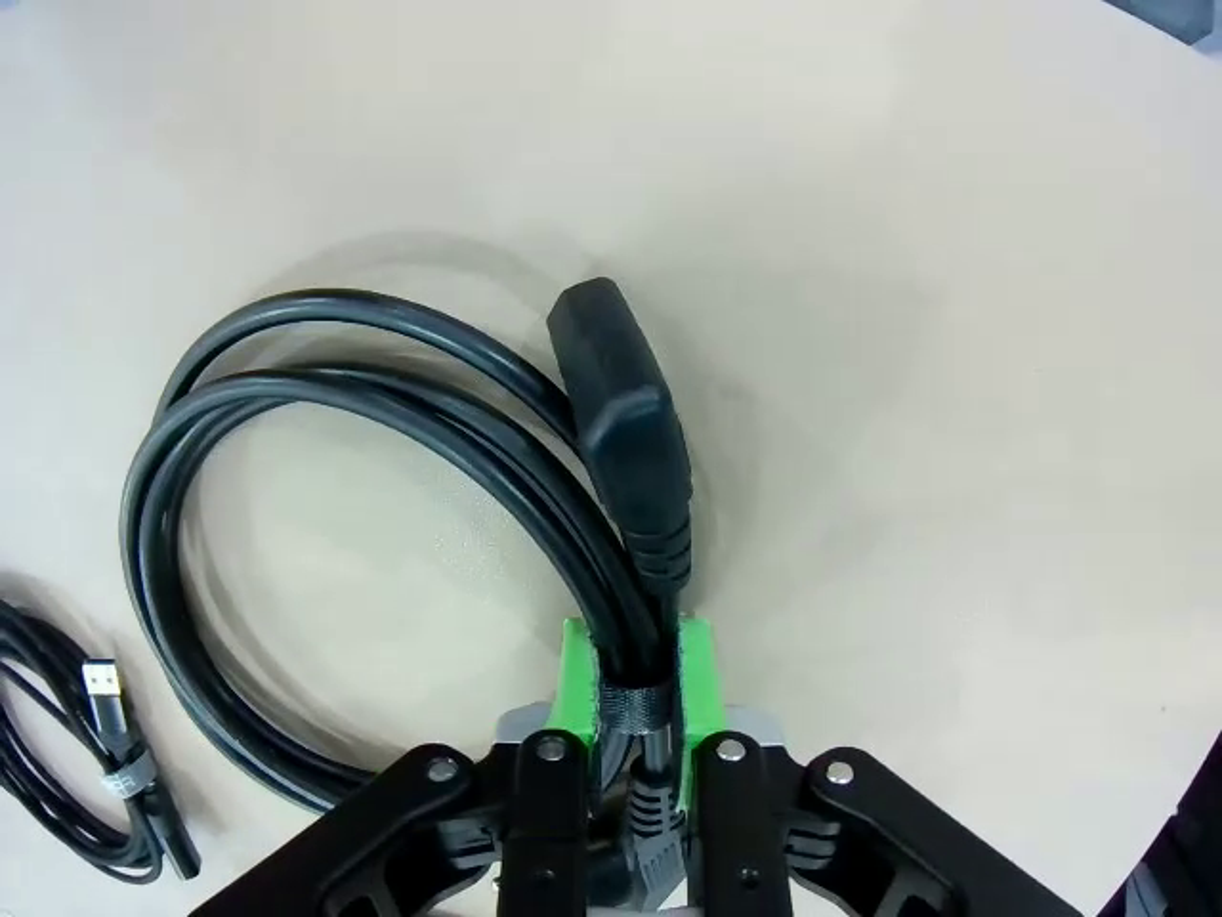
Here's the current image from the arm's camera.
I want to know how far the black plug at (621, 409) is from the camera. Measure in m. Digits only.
0.104
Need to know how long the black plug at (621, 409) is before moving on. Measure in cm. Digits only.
6.0
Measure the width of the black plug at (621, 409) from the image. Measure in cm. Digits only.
1.6
